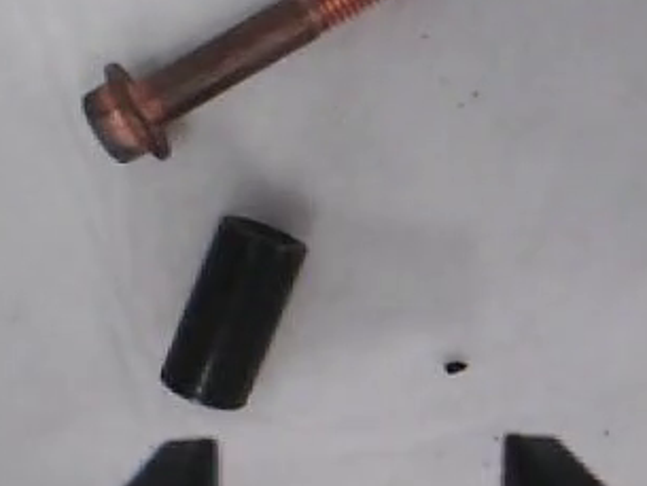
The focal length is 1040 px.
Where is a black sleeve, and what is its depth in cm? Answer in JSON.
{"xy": [234, 313], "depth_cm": 20.2}
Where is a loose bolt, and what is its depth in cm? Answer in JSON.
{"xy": [264, 45], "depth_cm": 20.0}
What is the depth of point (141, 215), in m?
0.212
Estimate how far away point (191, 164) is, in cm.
21.0
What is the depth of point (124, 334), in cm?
21.5
